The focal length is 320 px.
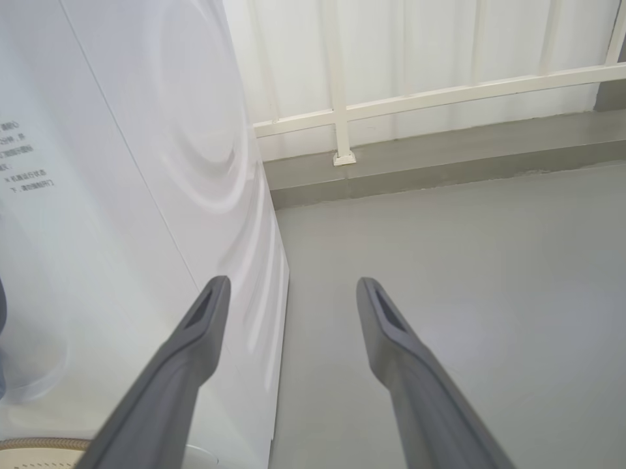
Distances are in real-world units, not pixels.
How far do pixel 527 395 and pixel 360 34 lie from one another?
2.935ft

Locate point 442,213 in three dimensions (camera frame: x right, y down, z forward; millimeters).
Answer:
(343, -55, 879)

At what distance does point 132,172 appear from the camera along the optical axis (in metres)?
0.201

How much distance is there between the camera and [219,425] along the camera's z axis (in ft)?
1.028

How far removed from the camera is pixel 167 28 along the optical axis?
0.266 m

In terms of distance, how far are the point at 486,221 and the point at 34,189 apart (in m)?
0.879

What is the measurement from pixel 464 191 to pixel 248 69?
71.4 cm

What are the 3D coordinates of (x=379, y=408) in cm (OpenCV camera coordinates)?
(9.7, 25.9, 47.7)

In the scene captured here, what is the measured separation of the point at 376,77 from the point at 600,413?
34.71 inches

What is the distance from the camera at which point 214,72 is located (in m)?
0.380

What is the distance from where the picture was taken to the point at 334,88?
35.16 inches

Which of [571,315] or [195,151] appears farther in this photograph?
[571,315]

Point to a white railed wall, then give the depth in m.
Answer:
(454, 90), 0.905 m

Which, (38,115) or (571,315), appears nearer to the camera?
(38,115)

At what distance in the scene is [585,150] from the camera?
3.046 feet

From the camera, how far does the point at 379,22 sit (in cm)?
86.0

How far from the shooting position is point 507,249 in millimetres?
725
